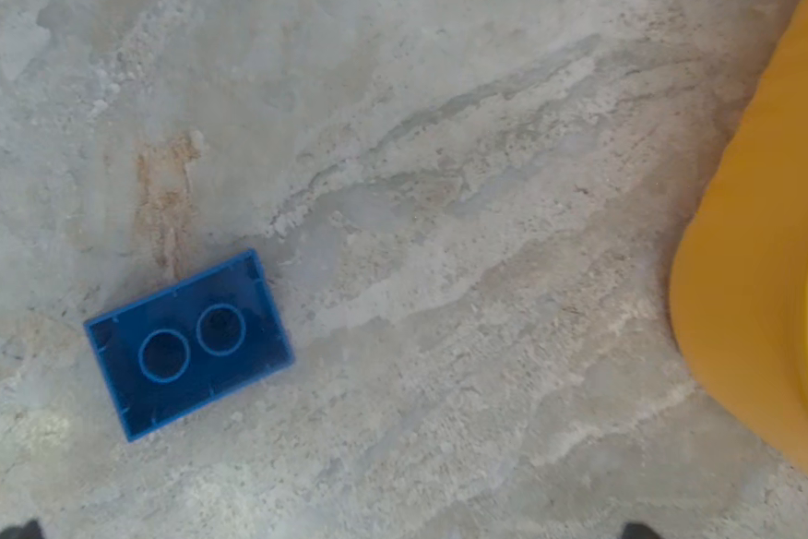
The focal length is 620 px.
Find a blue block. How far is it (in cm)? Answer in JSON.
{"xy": [196, 341], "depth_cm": 16.9}
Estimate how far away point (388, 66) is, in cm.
20.4
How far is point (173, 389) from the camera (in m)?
0.168
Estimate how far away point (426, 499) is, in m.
0.201
